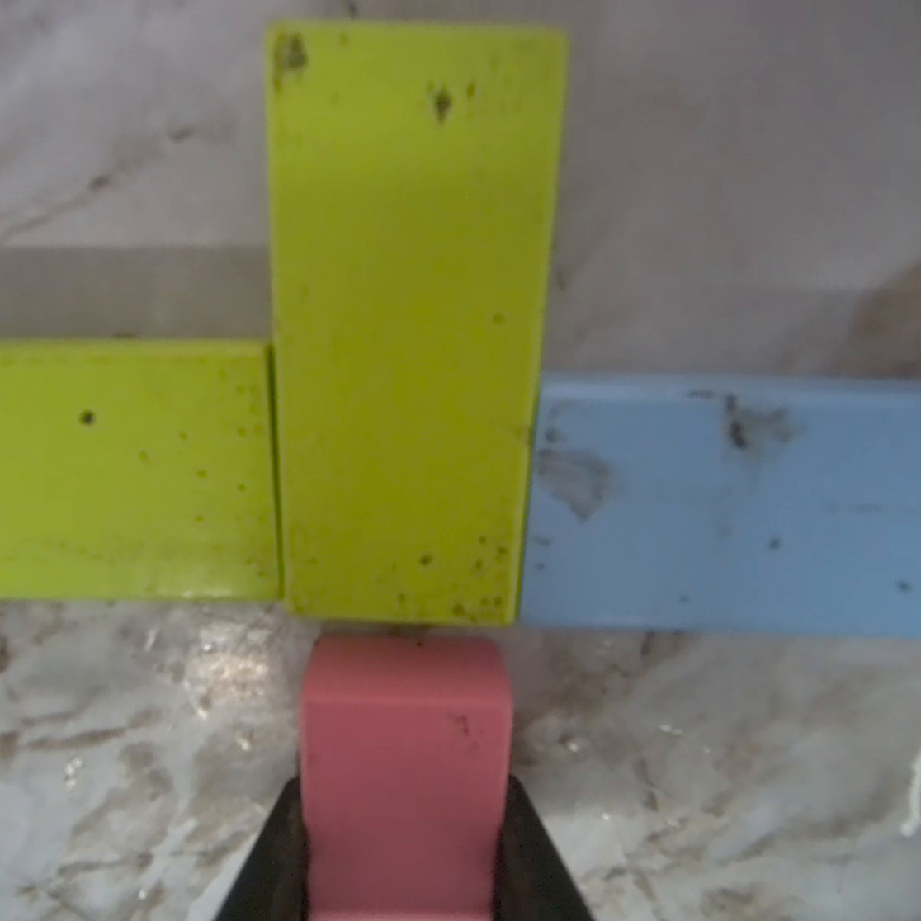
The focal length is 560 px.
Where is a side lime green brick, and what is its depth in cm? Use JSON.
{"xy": [26, 471], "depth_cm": 6.5}
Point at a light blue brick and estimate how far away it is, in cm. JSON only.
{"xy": [788, 505], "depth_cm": 6.5}
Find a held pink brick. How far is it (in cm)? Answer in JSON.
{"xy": [403, 756], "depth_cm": 7.4}
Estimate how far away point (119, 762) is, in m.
0.096
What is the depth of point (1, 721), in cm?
9.4
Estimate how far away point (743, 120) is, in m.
0.066
